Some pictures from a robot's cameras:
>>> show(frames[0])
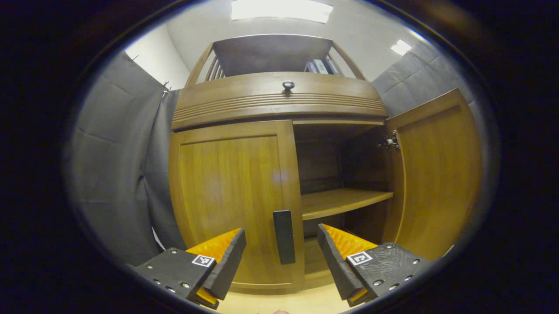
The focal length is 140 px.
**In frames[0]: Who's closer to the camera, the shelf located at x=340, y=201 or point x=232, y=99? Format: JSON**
{"estimate": "point x=232, y=99"}

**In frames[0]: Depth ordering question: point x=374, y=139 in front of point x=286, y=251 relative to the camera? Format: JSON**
{"estimate": false}

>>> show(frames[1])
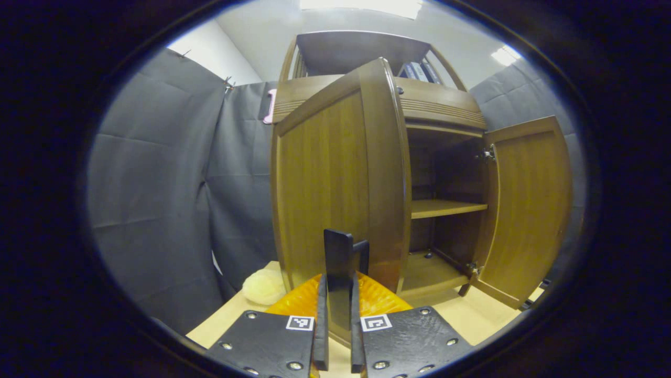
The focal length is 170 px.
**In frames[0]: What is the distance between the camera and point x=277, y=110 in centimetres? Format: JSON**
{"estimate_cm": 18.5}

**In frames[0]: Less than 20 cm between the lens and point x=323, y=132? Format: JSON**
{"estimate": false}

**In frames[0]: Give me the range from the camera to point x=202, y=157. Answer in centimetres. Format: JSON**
{"estimate_cm": 17.2}

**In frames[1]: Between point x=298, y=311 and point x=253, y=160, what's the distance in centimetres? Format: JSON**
{"estimate_cm": 77.7}

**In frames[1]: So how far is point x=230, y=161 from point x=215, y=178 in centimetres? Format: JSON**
{"estimate_cm": 12.0}

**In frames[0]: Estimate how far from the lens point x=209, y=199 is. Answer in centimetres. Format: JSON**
{"estimate_cm": 16.6}

